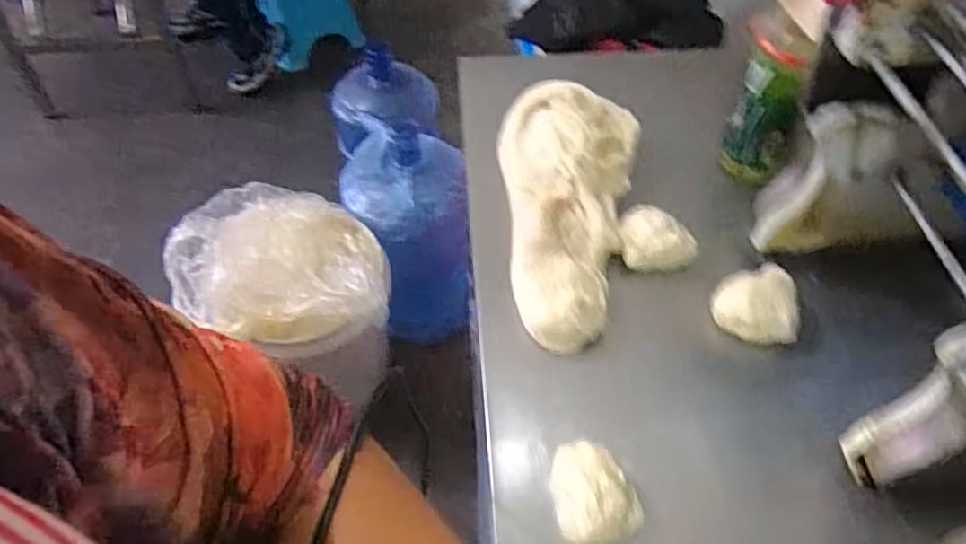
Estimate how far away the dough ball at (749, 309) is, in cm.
64.7
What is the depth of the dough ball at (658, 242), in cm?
68.8
